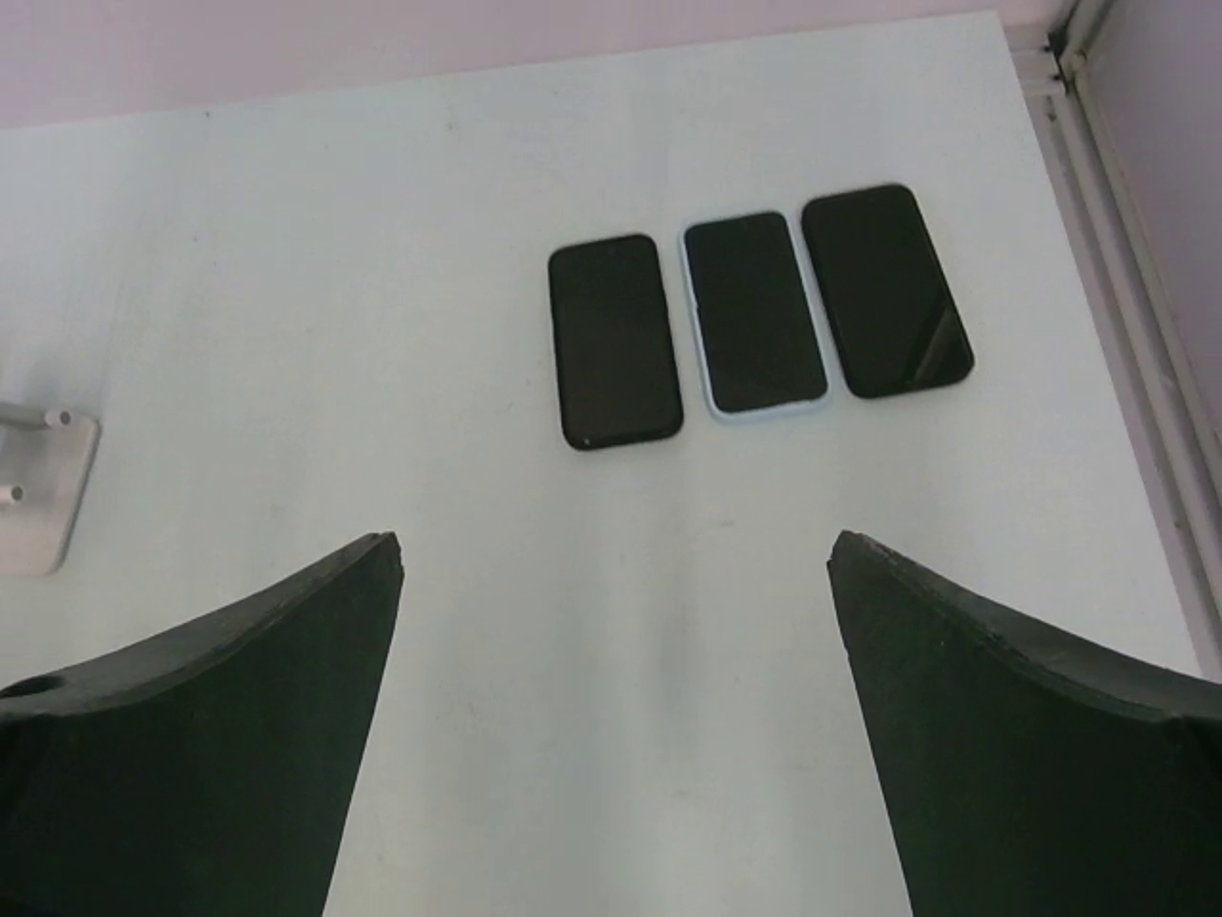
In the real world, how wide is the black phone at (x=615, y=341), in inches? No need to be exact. Around 3in across.
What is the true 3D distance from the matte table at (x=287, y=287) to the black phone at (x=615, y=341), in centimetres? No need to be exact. Around 25cm, point to point.
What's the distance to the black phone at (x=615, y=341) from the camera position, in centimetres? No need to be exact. It's 48cm away.
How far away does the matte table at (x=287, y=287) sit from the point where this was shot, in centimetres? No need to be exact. About 54cm.
